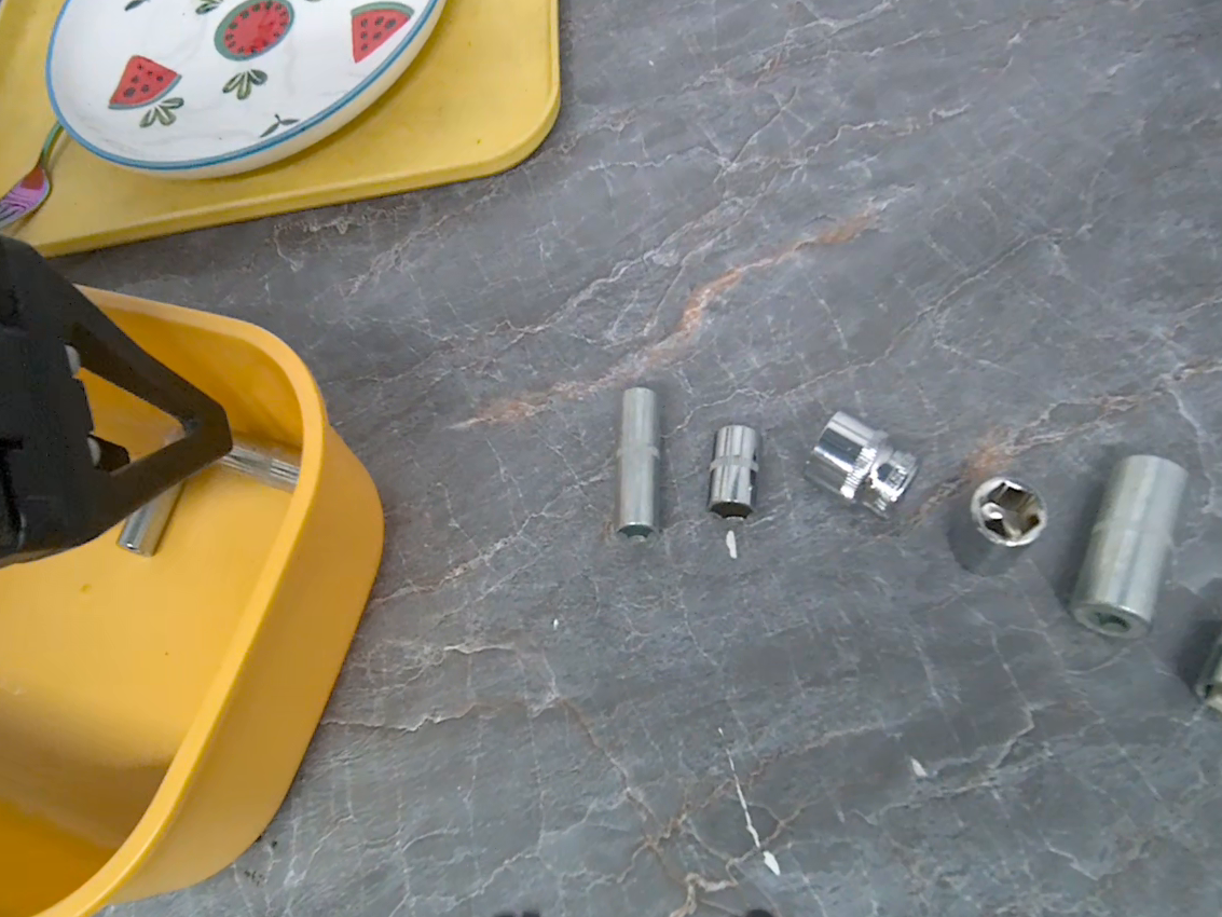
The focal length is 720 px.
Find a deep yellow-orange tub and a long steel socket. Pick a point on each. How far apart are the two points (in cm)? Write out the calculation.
Deep yellow-orange tub: at (14, 756), depth: about 24.9 cm
Long steel socket: at (1114, 599), depth: about 19.8 cm
Difference across the image: about 34.9 cm
Depth difference = 24.9 - 19.8 = 5.1 cm
Total distance = sqrt(difference across the image^2 + depth difference^2) = sqrt(34.9^2 + 5.1^2) = 35.3 cm
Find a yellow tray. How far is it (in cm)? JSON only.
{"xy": [467, 113], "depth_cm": 31.9}
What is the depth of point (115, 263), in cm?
32.9
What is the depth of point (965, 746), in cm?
20.6
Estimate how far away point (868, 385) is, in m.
0.25
